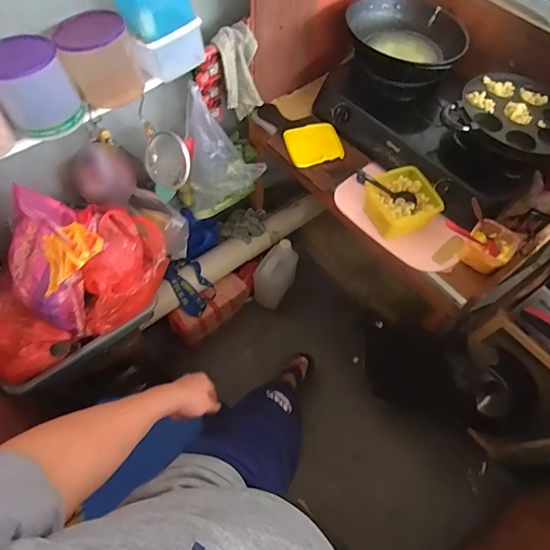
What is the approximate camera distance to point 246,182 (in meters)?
1.19

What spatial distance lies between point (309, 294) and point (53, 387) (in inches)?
38.76

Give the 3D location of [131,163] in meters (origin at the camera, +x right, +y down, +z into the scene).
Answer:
(-0.376, -0.293, 1.036)

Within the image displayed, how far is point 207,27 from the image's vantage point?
101.2 cm

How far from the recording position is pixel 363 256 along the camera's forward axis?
5.031 feet

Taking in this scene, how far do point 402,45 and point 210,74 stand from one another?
528 millimetres

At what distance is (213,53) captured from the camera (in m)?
0.95

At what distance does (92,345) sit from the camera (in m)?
0.99

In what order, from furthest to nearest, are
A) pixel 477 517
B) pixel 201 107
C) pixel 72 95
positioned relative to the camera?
pixel 477 517 > pixel 201 107 > pixel 72 95

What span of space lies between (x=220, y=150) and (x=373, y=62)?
0.48m

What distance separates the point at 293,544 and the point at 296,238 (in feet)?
4.32

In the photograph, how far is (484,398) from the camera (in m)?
1.34

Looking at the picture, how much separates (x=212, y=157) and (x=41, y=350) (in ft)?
2.19

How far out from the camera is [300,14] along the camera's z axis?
102.1 centimetres

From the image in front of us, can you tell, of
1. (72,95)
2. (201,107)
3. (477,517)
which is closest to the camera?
(72,95)

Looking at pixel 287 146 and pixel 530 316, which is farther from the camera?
pixel 287 146

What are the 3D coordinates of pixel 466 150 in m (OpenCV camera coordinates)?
(0.487, -0.316, 1.002)

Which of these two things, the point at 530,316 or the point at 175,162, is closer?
the point at 530,316

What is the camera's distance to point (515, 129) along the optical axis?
2.927ft

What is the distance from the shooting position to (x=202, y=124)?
1041 millimetres

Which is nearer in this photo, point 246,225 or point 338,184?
point 338,184

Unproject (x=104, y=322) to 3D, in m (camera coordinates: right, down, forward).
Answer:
(-0.415, 0.115, 0.963)

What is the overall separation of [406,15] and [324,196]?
0.57 meters
